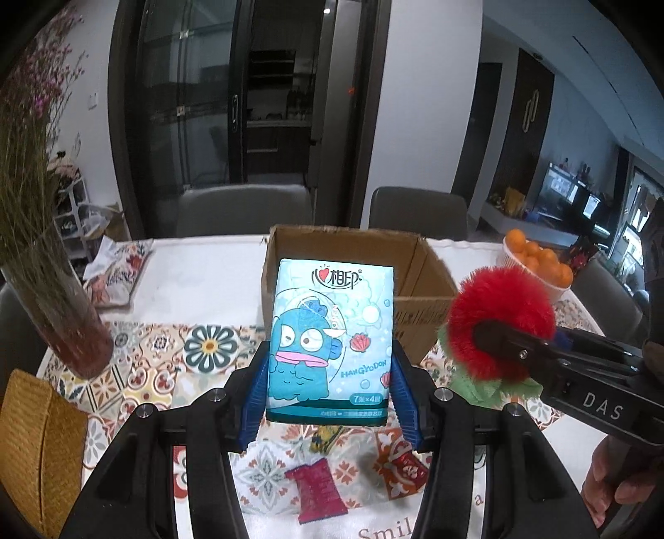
<question>Planning a pinch grasp: is the tissue pack narrower than the 10 centimeters finger gap? (yes/no)</question>
<answer>Yes.</answer>
<question>Which is farther out, the tissue pack or the cardboard box seen at (425, 289)?</question>
<answer>cardboard box</answer>
